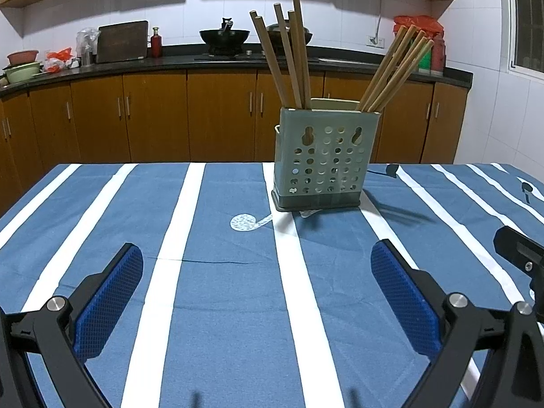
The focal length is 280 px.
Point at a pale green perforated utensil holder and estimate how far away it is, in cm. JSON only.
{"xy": [323, 146], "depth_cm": 35.0}
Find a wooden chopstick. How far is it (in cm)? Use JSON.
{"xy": [264, 41], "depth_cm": 26.8}
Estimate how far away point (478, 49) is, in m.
1.401
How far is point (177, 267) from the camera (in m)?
0.273
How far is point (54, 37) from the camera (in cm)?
171.0
